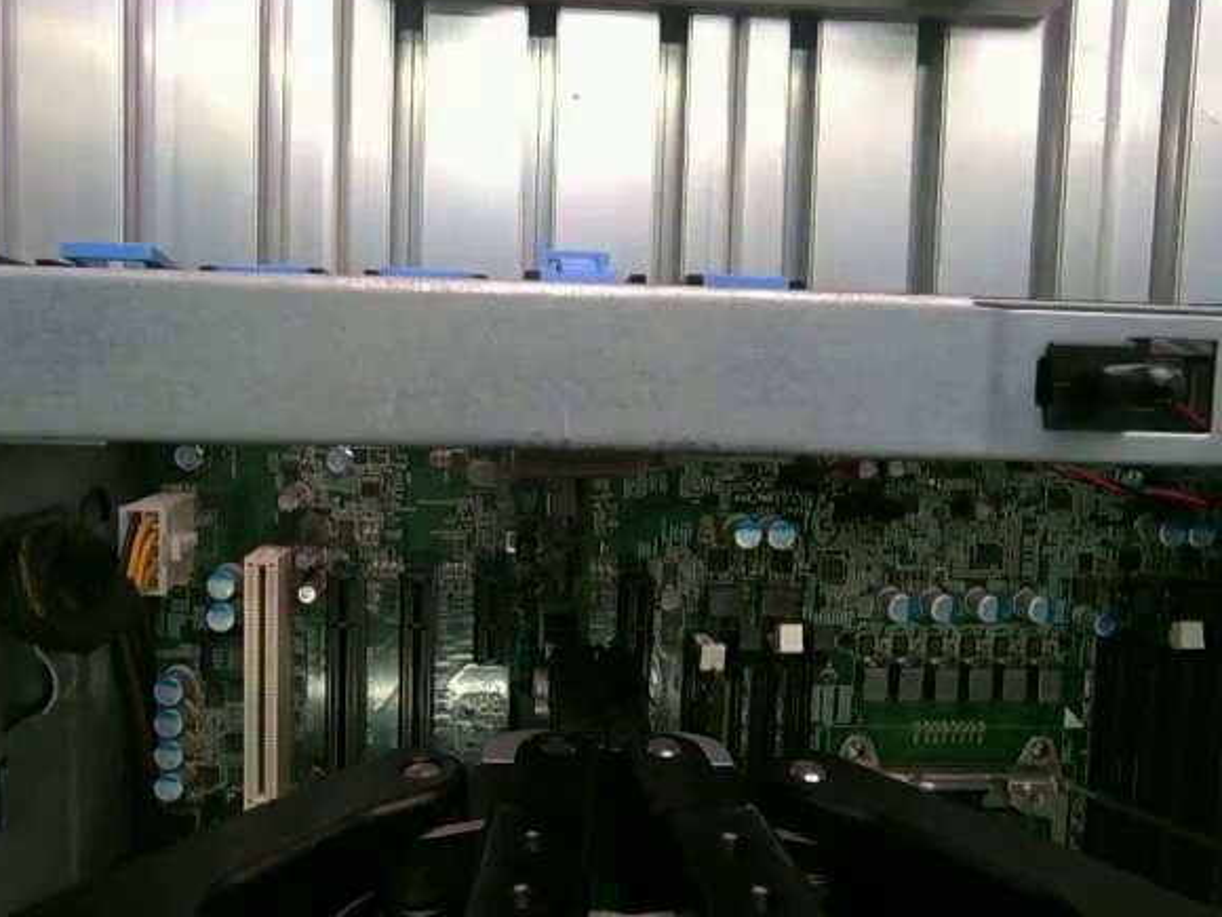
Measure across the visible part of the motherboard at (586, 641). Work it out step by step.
Real size ≈ 27.3 cm
Edge pixels: (155, 634), (1095, 650)
Apparent size = √((1095 - 155)² + (650 - 634)²) = 940 px
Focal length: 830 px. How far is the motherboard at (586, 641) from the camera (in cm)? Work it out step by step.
Depth = focal length · real size / apparent size = 830 · 27.3 / 940 = 24.1 cm
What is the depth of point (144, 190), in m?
0.241
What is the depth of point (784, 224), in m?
0.253
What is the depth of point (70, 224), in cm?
23.9
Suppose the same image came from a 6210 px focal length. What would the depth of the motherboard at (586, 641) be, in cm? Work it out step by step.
Depth = focal length · real size / apparent size = 6210 · 27.3 / 940 = 180.4 cm
